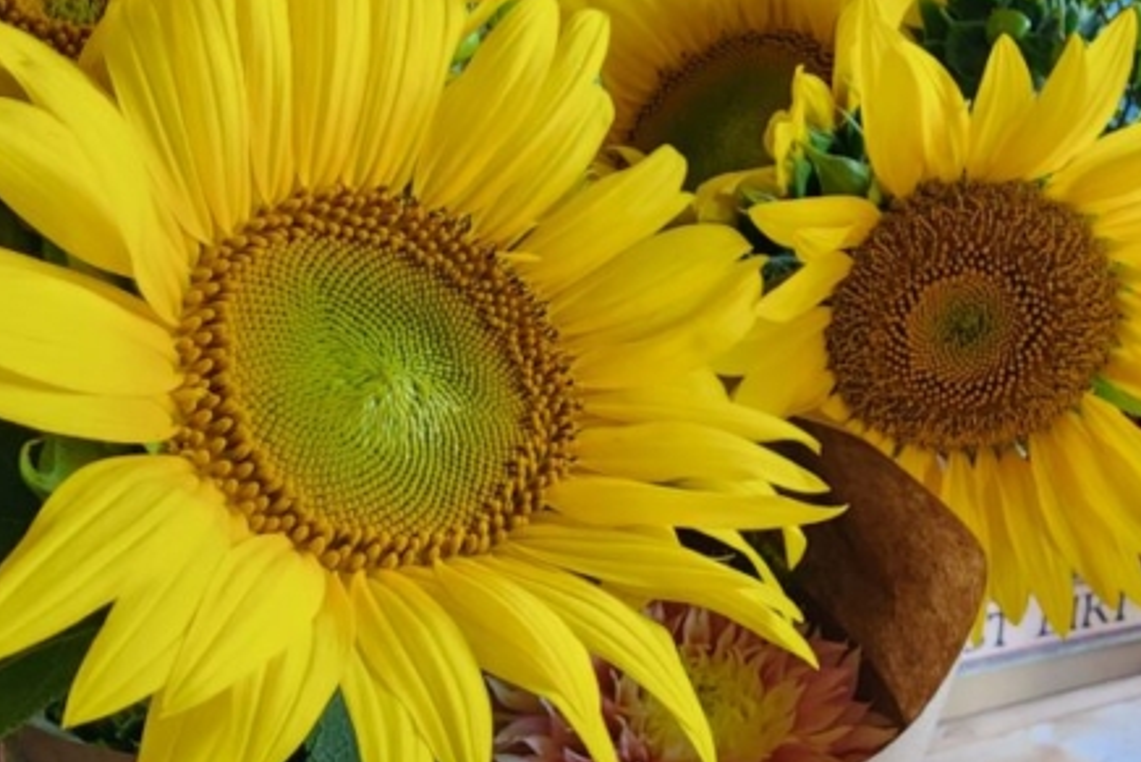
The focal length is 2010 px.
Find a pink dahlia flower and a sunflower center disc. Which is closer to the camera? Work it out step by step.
Pink dahlia flower: at (658, 758), depth ≈ 47.9 cm
Sunflower center disc: at (370, 381), depth ≈ 39.7 cm
Compare the depths: 39.7 < 47.9
Closer: sunflower center disc
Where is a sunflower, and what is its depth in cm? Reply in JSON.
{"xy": [1032, 310], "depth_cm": 49.1}
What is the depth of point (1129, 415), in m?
0.505
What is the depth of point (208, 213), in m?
0.370
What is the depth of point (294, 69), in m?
0.375
